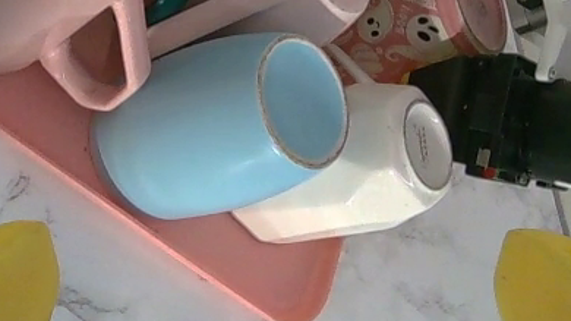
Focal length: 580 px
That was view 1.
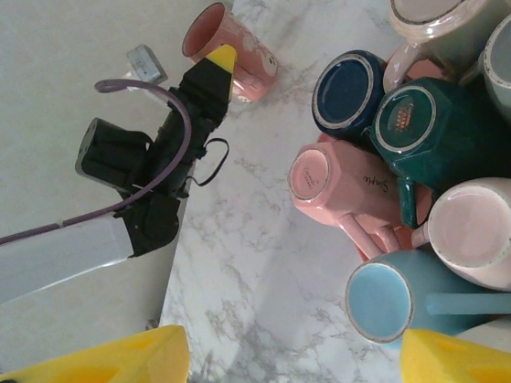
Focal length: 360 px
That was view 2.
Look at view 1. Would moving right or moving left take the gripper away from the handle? right
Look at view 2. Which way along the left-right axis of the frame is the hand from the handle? left
